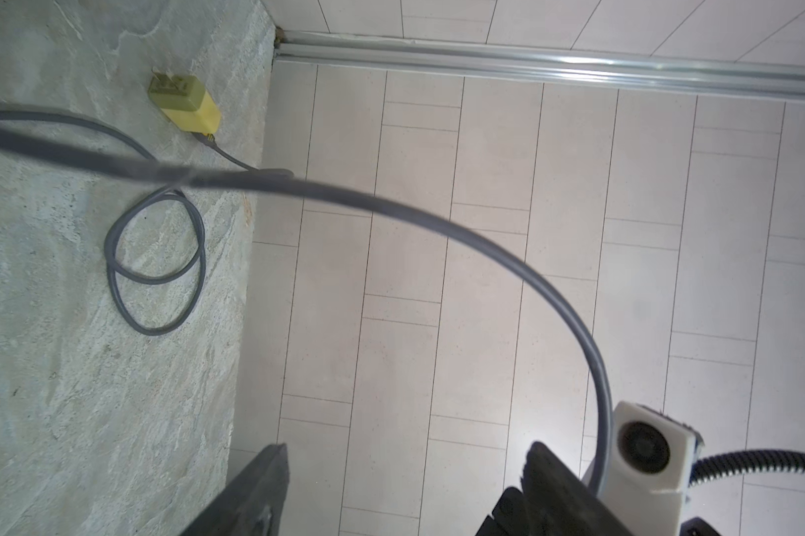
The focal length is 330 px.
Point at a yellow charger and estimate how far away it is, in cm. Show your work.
Position in the image: (178, 94)
Edge pixels: (168, 118), (203, 85)
Size in pixels = √((203 - 168)² + (118 - 85)²) = 48 px
Real size ≈ 4.4 cm
Depth = focal length · real size / size in pixels = 330 · 4.4 / 48 = 30.3 cm
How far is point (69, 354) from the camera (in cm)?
24.4
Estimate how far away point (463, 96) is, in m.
0.547
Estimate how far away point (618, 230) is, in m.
0.535
